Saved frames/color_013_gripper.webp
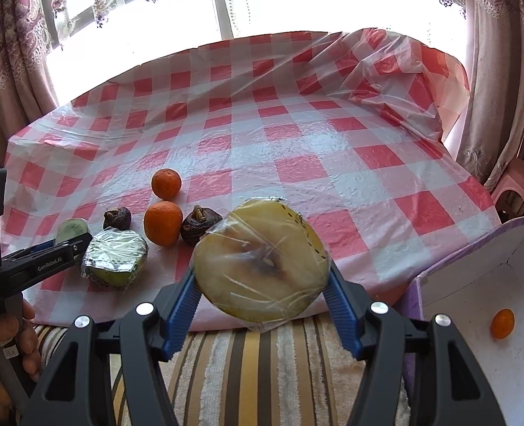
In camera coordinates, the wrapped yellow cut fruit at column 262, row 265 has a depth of 10.2 cm.
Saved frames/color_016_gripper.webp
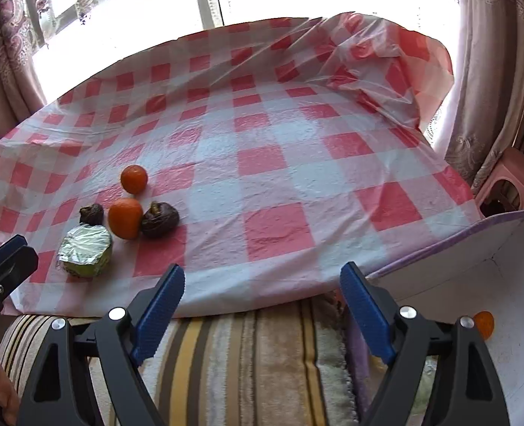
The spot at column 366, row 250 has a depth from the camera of 17.6 cm.
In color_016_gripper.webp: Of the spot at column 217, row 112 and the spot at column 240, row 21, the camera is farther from the spot at column 240, row 21.
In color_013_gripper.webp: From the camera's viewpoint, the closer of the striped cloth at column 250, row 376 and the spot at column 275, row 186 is the striped cloth at column 250, row 376.
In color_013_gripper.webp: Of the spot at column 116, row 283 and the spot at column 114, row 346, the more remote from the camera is the spot at column 116, row 283.
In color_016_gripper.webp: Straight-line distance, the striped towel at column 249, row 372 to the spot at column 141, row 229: 16.6 cm.
